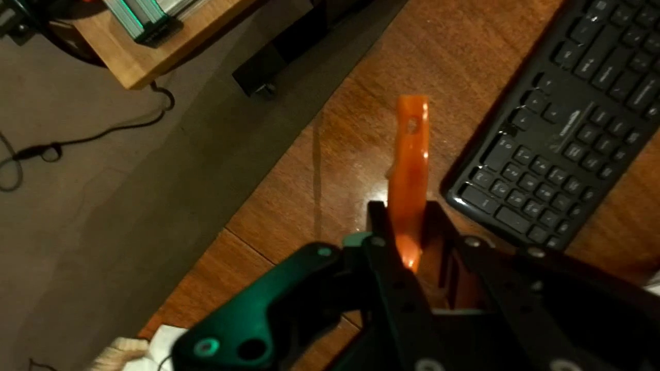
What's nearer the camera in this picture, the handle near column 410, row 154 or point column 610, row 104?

handle near column 410, row 154

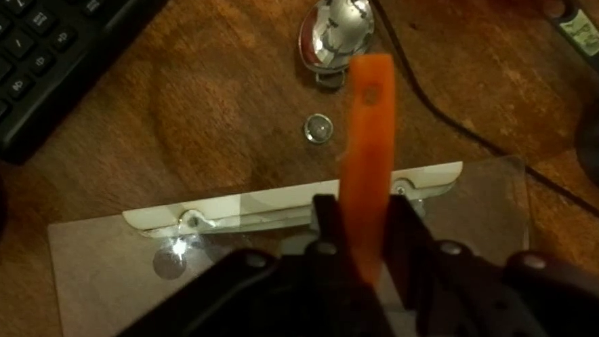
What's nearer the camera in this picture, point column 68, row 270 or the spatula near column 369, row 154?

spatula near column 369, row 154

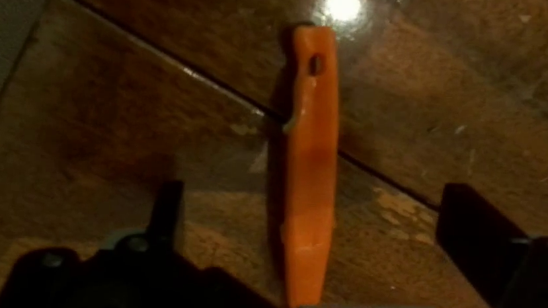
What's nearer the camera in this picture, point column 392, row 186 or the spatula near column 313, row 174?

spatula near column 313, row 174

